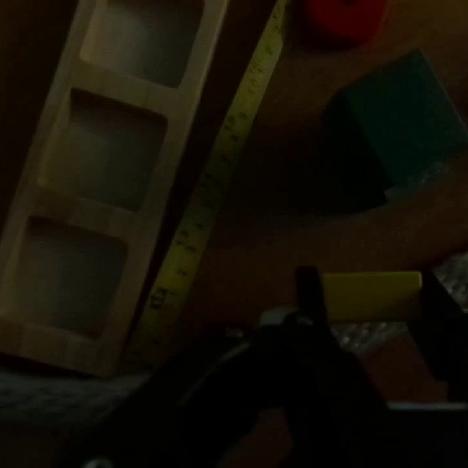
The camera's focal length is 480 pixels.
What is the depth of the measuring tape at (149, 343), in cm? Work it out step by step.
Real span ≈ 15.7 cm
Edge pixels: (138, 370), (286, 23)
Span in the image = sqrt((286 - 138)^2 + (370 - 23)^2) = 377 px
Depth = focal length * real span / span in the image = 480 * 15.7 / 377 = 20.0 cm
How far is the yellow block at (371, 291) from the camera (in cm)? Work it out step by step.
Real span ≈ 1.6 cm
Edge pixels: (371, 273), (372, 322)
Span in the image = sqrt((372 - 371)^2 + (322 - 273)^2) = 49 px
Depth = focal length * real span / span in the image = 480 * 1.6 / 49 = 15.7 cm
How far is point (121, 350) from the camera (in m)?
0.18
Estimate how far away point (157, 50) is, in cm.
19.7
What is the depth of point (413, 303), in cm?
15.4
